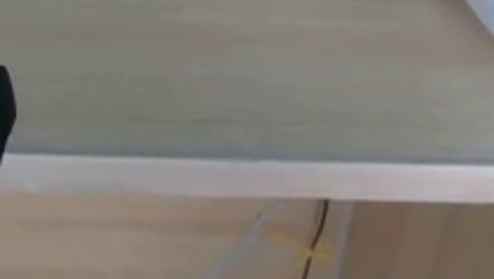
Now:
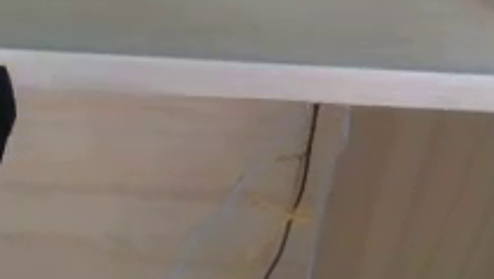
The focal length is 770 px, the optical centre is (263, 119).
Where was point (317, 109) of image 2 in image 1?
hidden
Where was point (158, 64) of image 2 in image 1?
[157, 164]
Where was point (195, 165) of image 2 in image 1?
[212, 199]
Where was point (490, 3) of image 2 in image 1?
out of view
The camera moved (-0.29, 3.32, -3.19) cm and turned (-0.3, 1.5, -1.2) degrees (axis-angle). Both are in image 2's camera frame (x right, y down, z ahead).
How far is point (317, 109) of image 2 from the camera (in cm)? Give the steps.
In image 1: hidden, so can't triangulate
Estimated depth ≈ 90.0 cm
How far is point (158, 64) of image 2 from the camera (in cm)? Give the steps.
In image 1: (157, 164)
Lens distortion: small
With the camera's turn undone = (157, 164) rotated by (0.3, -1.5, 1.2) degrees = (136, 158)
Disparity in y = 158 − 64 = 94 px
Pixels from centre = 158 − 119 = 39 px
Depth = (focal length × move down − pixels from centre × move ahead) ÷ disparity = (770 × 3.32 − 39 × (-3.19)) ÷ 94 = (2556.4 − (-124.41)) ÷ 94 = 2680.81 ÷ 94 = 28.5 cm
